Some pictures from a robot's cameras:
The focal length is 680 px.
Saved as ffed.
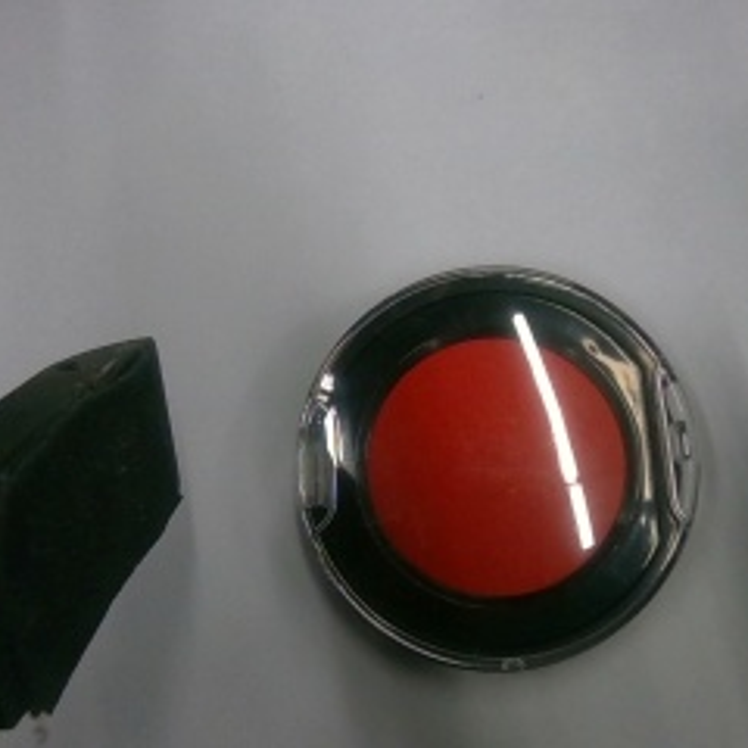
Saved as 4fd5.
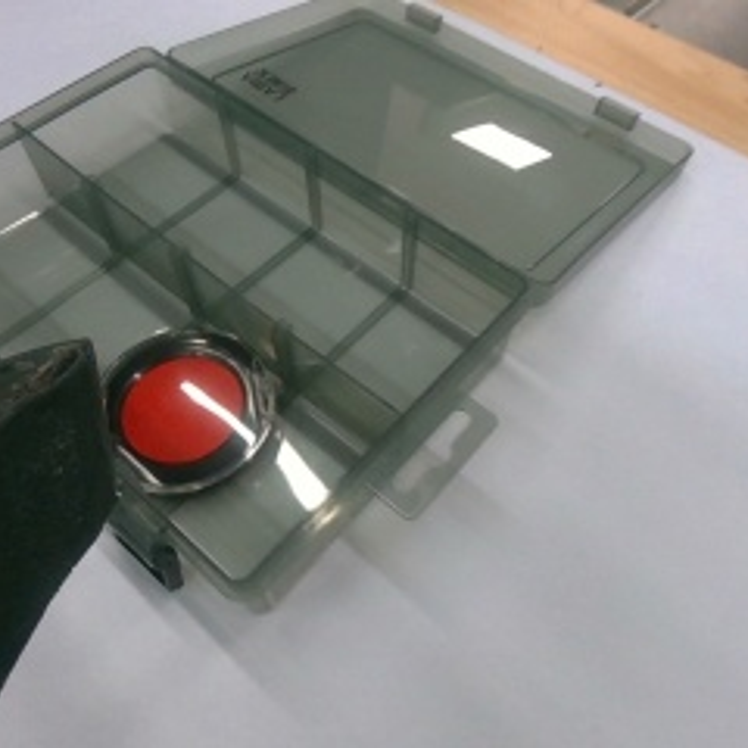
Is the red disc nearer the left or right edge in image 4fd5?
left
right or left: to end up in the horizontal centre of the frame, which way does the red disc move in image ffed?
left
